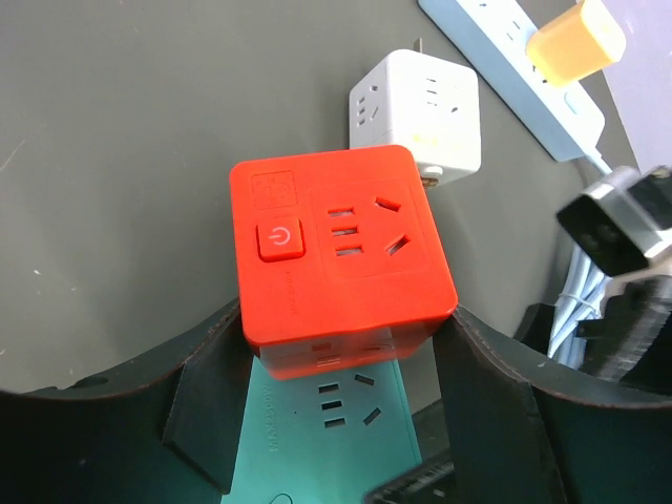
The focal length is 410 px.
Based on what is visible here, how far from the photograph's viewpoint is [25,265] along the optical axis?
17.3cm

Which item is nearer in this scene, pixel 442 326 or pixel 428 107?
pixel 442 326

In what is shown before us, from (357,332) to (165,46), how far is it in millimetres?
184

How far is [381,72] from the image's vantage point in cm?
21.0

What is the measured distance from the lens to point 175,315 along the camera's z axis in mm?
197

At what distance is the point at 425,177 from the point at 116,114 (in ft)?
0.53

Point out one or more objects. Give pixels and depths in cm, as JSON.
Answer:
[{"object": "teal socket strip", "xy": [327, 421], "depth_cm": 16.6}, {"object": "red cube", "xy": [336, 253], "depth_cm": 11.6}, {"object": "yellow plug", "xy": [576, 40], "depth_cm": 25.9}, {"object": "white cube adapter", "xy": [420, 105], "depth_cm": 20.3}, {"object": "pale strip", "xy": [525, 74], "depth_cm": 28.4}]

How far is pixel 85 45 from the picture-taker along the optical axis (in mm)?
190

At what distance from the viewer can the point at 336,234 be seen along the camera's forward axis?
118 mm

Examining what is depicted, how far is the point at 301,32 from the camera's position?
0.789 feet

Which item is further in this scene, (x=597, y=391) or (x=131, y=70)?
(x=131, y=70)

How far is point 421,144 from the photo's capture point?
0.657 feet

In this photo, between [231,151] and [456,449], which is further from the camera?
[231,151]

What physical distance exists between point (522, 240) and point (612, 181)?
137 mm

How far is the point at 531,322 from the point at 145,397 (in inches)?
11.09

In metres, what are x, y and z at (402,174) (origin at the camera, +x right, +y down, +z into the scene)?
(0.019, -0.024, 0.126)

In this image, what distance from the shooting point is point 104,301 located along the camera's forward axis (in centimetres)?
18.5

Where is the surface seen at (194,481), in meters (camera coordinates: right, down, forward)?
(-0.032, 0.049, 0.088)
